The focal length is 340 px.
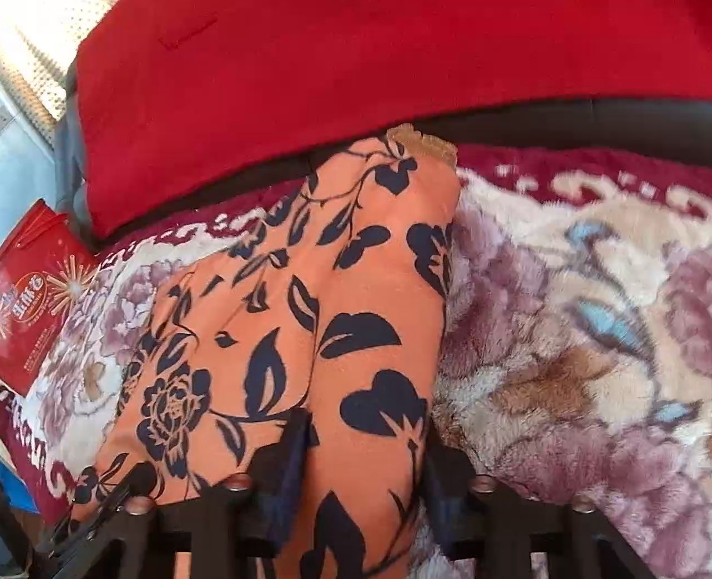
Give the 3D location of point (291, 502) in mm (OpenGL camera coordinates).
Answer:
(-17, -56, -76)

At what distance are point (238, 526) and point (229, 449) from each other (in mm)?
72

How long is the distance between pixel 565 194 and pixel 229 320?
0.247m

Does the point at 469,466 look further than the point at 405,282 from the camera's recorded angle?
No

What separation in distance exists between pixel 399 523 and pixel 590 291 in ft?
0.529

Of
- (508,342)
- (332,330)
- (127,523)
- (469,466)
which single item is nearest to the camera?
(127,523)

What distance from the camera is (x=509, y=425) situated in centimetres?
13.3

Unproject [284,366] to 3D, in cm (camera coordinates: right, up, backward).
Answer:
(-2.8, -3.0, -13.2)

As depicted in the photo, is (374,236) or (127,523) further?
(374,236)

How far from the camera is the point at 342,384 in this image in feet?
0.329

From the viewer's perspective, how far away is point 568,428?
121 mm

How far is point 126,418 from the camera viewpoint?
18.0 centimetres

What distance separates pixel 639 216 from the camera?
0.181 meters

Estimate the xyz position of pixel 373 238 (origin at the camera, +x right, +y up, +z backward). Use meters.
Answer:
(0.007, 0.019, -0.130)

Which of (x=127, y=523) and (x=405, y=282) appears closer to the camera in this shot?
(x=127, y=523)

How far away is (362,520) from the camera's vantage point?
7.7 centimetres

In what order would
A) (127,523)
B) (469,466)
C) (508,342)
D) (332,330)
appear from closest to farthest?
(127,523), (469,466), (332,330), (508,342)

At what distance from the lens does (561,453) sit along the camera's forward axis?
116mm

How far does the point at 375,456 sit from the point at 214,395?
0.093m

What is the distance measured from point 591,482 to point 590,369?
0.055 metres

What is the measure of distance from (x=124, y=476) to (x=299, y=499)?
0.161 metres

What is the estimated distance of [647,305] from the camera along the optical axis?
0.466ft

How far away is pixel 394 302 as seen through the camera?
0.113 meters
